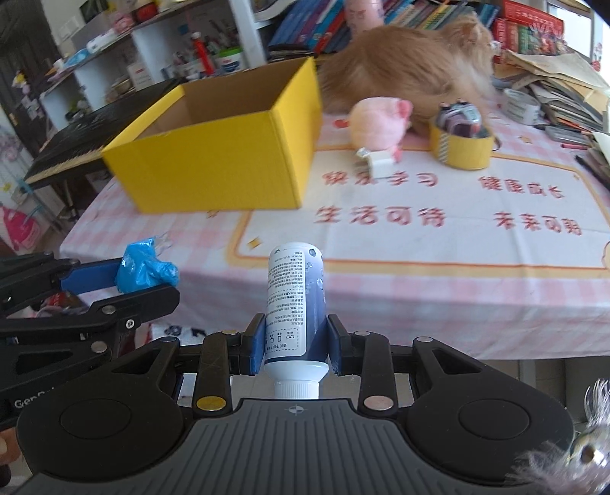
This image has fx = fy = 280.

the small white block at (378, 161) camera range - 30 cm.
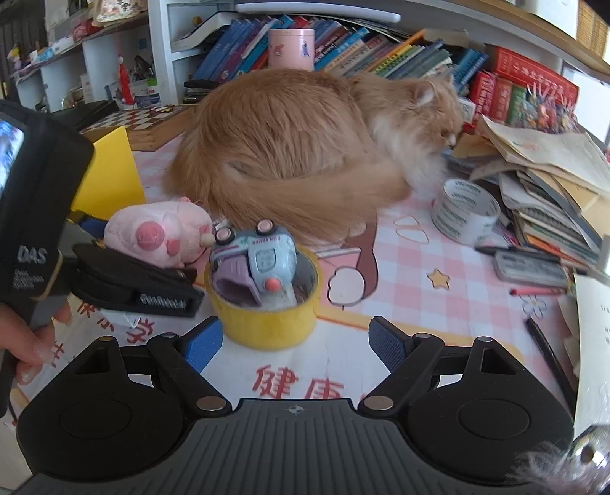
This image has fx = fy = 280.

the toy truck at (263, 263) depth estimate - 18 cm.
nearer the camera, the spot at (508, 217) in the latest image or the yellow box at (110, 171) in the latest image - The yellow box at (110, 171) in the latest image.
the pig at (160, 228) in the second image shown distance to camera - 19 cm.
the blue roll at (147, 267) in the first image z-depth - 15 cm.
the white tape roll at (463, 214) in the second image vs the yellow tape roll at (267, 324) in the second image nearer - The yellow tape roll.
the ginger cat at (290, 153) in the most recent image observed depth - 28 cm.
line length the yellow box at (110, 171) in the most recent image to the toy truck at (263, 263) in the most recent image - 21 cm.
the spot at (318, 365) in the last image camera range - 20 cm.
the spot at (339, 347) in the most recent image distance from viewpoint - 21 cm.
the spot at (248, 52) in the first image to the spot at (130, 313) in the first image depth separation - 46 cm.
